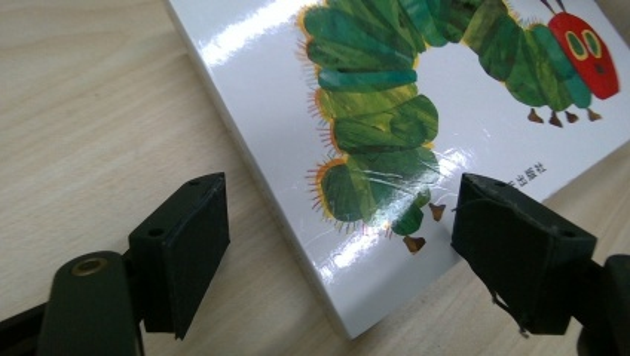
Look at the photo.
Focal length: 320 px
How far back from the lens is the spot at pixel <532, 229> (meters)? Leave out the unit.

0.069

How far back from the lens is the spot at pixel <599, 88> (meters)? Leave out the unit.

0.149

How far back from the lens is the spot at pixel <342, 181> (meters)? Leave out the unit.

0.093

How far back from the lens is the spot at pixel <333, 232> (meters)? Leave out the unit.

0.088

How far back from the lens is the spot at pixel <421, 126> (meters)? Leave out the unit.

0.104

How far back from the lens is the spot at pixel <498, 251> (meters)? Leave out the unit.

0.078

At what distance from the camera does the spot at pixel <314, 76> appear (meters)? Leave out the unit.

0.101

